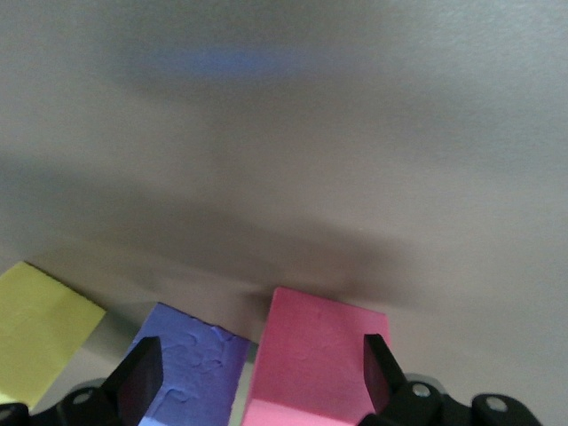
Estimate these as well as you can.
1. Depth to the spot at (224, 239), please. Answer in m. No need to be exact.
I'd say 0.17 metres.
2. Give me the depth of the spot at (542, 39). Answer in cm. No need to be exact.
Looks like 10 centimetres.
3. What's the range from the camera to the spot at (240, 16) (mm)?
Maybe 112 millimetres.
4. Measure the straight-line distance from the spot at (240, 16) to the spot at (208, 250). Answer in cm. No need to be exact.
Estimated: 11 centimetres.
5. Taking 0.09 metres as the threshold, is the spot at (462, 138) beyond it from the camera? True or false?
true
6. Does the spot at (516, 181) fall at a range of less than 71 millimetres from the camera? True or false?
false
